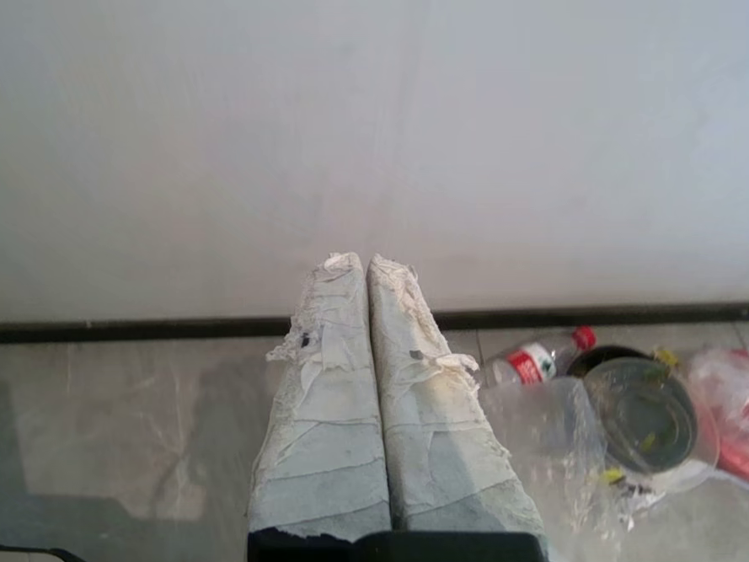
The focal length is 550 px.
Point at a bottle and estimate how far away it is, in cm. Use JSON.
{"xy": [533, 361], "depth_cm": 73.5}
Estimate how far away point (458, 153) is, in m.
0.55
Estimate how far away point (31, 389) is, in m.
0.79
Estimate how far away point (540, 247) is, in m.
0.68
